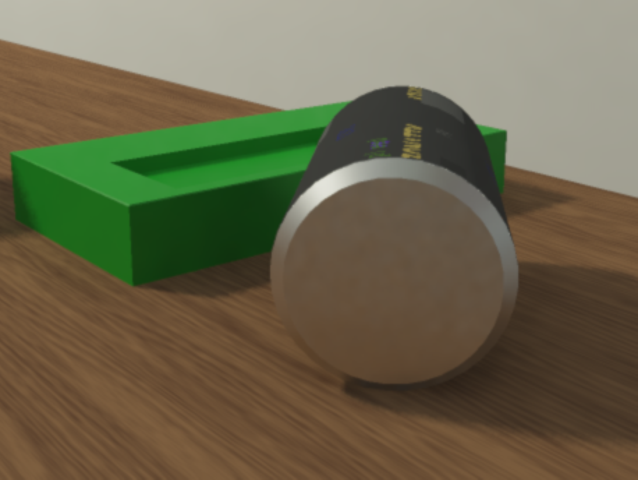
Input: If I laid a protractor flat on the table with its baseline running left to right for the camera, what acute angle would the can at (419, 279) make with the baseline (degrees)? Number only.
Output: 84
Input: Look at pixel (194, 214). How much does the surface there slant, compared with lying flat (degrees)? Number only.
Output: 90
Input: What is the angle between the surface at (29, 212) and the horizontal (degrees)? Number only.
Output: 90
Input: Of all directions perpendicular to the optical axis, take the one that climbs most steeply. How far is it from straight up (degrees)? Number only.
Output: 18
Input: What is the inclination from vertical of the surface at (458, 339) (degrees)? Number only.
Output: 0
